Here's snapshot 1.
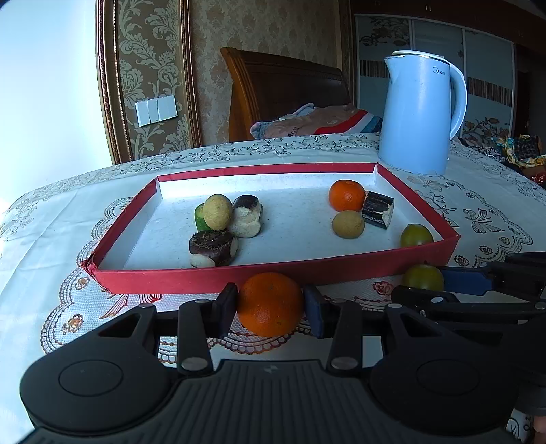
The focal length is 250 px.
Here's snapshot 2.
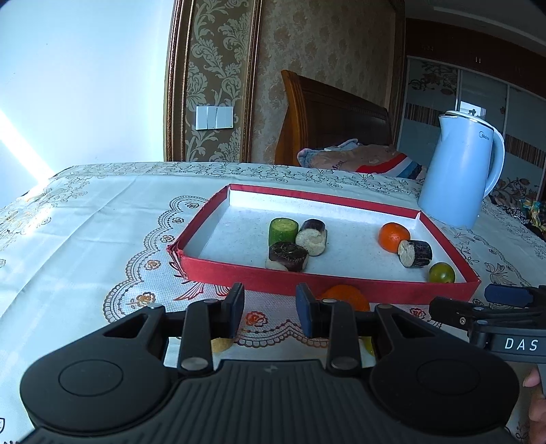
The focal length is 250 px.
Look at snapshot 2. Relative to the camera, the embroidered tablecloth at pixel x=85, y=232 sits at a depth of 28.1 cm.
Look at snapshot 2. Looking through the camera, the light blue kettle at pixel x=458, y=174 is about 39.9 cm away.
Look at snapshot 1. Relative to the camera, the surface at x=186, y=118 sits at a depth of 93.5 cm.
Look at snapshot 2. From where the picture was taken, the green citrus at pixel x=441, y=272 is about 23.1 cm away.
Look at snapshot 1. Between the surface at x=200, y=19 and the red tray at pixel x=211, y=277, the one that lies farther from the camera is the surface at x=200, y=19.
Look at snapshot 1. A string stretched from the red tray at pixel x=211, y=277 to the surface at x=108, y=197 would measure 31.0 cm.
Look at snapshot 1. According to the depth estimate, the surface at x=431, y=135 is 37.6 cm from the camera.
